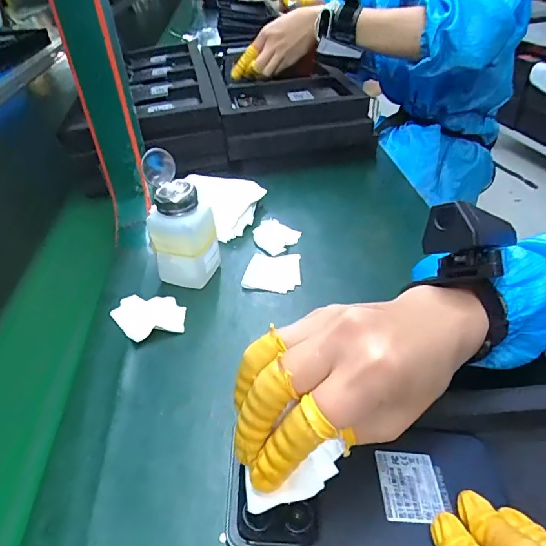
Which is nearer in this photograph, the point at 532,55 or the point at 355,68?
the point at 355,68

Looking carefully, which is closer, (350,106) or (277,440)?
(277,440)

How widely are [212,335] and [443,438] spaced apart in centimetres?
21.0

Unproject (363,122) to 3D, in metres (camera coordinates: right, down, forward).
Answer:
(0.130, -0.216, 0.615)

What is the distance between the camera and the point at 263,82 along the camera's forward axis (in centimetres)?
69.4

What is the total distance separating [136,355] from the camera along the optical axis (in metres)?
0.372

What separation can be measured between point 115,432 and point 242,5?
1412 mm

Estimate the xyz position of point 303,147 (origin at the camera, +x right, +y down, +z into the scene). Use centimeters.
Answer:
(4.3, -18.0, 61.6)

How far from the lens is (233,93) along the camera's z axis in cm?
67.4

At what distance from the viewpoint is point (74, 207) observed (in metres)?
0.603

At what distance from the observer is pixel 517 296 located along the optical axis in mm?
277

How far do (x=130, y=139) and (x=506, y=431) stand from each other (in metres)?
0.437

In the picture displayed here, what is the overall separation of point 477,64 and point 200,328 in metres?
0.503

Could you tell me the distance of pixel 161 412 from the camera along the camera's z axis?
328 mm

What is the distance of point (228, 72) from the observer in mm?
704

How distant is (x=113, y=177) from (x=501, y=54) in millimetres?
558

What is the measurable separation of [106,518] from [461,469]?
22.5cm

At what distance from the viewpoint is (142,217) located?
50.8 cm

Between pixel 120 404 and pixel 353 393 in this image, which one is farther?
pixel 120 404

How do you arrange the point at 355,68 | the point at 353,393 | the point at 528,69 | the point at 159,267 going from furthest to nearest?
the point at 528,69, the point at 355,68, the point at 159,267, the point at 353,393

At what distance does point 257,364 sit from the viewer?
21.3 cm

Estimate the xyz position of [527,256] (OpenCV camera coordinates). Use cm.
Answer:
(17.2, -1.1, 29.0)

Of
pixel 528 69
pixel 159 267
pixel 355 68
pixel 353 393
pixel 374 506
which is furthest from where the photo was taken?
pixel 528 69
